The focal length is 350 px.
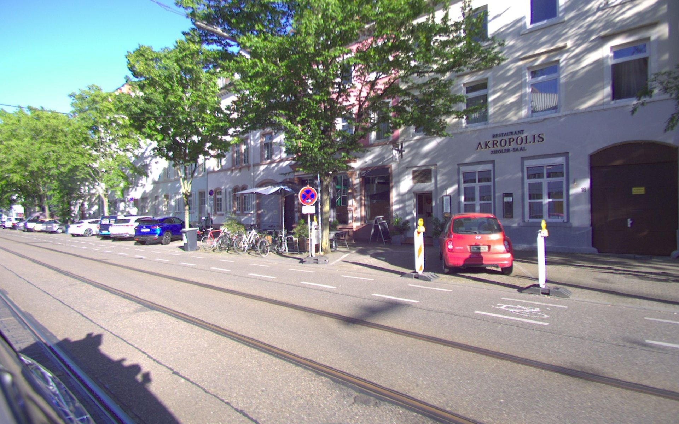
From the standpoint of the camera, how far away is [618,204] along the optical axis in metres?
11.4

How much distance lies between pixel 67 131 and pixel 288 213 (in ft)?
60.2

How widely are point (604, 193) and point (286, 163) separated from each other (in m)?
15.8

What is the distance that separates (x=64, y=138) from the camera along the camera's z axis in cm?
2649

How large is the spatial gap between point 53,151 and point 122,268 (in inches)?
994

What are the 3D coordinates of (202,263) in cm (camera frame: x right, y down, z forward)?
(-391, 151, 1048)

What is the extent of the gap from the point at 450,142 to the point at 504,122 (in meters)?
2.16

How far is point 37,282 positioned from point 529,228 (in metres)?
14.6

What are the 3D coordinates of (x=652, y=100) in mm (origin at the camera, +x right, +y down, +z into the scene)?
(9674, -3256, 10738)

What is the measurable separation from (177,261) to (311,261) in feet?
13.7

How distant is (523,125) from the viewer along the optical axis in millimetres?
13041

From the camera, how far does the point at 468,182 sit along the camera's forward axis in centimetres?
1488

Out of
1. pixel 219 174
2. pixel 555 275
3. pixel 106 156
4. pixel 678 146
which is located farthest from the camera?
pixel 106 156

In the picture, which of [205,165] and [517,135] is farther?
[205,165]

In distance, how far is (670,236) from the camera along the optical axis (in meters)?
10.6

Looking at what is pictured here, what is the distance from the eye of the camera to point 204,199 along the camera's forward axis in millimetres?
28604

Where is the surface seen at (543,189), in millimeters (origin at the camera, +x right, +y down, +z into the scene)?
(7546, -757, 12720)

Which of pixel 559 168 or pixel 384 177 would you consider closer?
pixel 559 168

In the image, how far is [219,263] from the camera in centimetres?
1044

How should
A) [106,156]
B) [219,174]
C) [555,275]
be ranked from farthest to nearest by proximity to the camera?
[106,156] > [219,174] > [555,275]

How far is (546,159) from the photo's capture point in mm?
12620

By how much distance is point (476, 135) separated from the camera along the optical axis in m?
14.1

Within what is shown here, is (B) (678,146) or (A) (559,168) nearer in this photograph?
(B) (678,146)
